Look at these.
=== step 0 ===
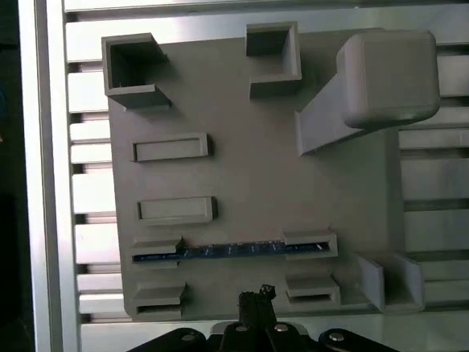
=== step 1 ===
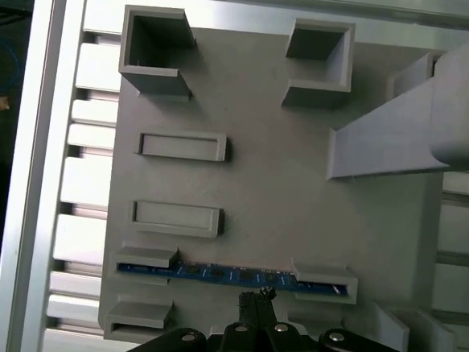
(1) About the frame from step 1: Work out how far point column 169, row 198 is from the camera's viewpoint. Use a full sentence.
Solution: The range from the camera to point column 169, row 198 is 8.2in.
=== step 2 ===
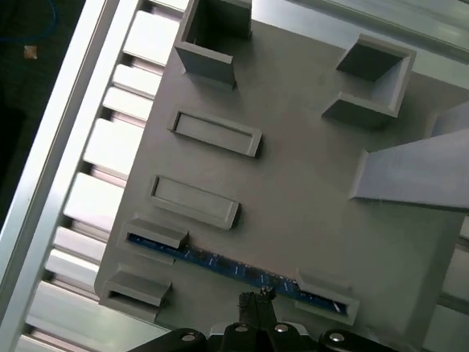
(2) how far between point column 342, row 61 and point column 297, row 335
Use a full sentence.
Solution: A straight line from point column 342, row 61 to point column 297, row 335 would be 6.3in long.
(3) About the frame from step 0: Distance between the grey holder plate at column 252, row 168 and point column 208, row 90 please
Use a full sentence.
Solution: The real-world distance between the grey holder plate at column 252, row 168 and point column 208, row 90 is approximately 2.7in.
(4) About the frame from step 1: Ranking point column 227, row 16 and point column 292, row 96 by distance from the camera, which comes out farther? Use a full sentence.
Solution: As for point column 227, row 16 and point column 292, row 96, the farther away is point column 227, row 16.
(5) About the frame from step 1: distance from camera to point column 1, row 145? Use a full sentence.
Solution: The distance between the lens and point column 1, row 145 is 42.1in.
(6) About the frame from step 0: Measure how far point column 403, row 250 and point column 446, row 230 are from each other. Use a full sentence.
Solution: The real-world distance between point column 403, row 250 and point column 446, row 230 is approximately 1.6in.
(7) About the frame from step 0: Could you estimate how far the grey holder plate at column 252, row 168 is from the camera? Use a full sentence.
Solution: The grey holder plate at column 252, row 168 sits 9.4in from the camera.
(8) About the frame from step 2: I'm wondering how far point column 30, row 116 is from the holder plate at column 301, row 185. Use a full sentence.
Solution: distance from the holder plate at column 301, row 185 to point column 30, row 116 is roughly 45.0in
